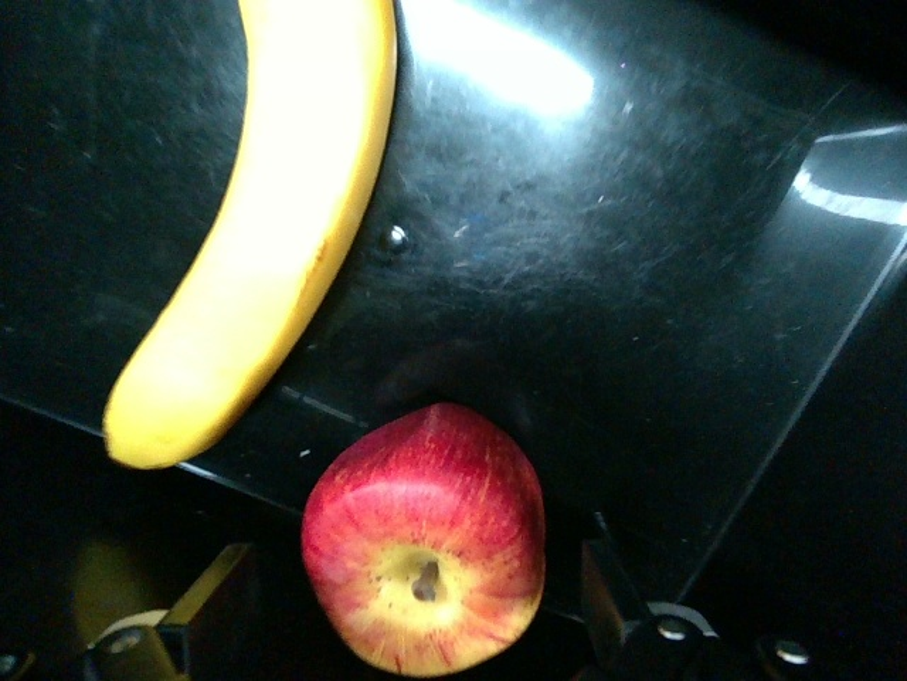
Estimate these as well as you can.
1. Sliding a ruler held flat across the picture from its bottom edge upward, which of the banana located at (x=322, y=56) or the apple located at (x=423, y=521) does the ruler reach first?
The apple.
2. If the photo is rotated 90 degrees clockwise, which ends up farther right: the banana located at (x=322, y=56) or the apple located at (x=423, y=521)?
The banana.
